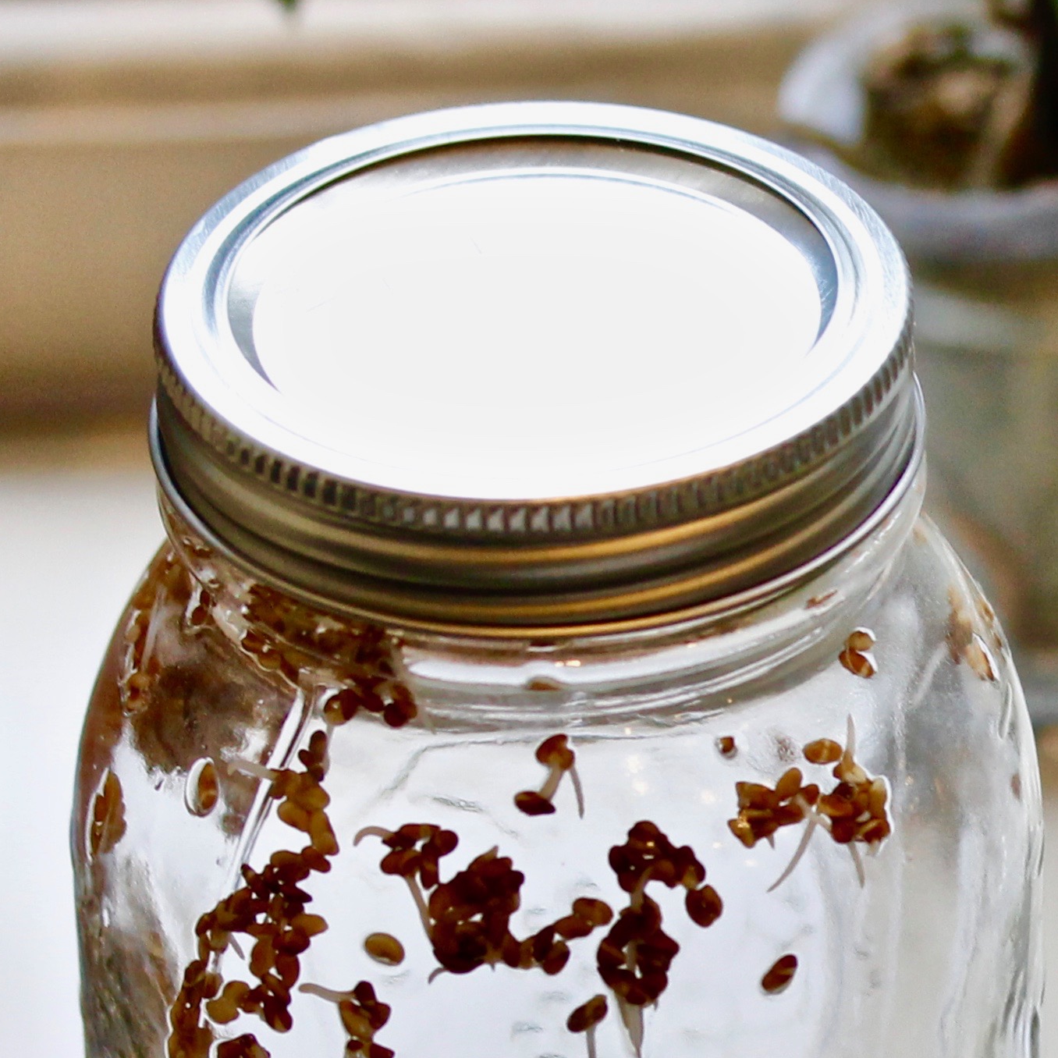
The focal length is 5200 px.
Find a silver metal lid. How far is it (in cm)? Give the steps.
Position in the image: (534, 367)
Endpoints: (163, 378), (905, 356)
Apparent size = sqrt((905 - 163)^2 + (378 - 356)^2) = 742 px
True size: about 6.9 cm
Distance = focal length * true size / apparent size = 5200 * 6.9 / 742 = 48.4 cm
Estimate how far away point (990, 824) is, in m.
0.526
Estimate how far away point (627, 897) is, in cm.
50.5
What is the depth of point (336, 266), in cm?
49.7
